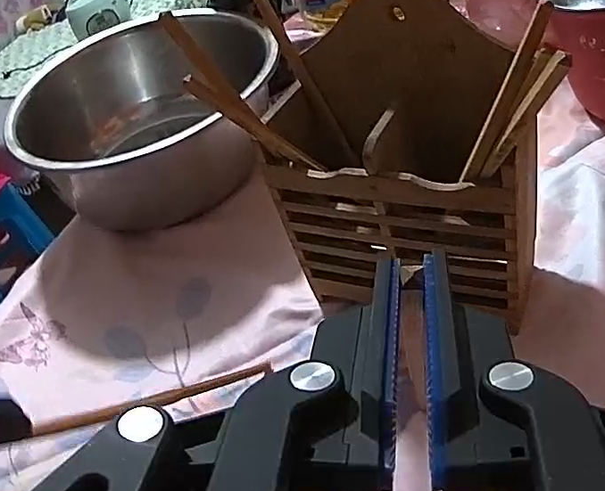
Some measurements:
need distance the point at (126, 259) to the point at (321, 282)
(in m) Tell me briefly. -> Around 0.20 metres.
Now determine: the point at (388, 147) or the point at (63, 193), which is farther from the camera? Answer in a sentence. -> My answer is the point at (63, 193).
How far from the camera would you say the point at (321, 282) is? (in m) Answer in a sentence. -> I'd estimate 0.37 metres.
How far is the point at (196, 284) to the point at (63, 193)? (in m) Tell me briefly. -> Close to 0.14 metres.
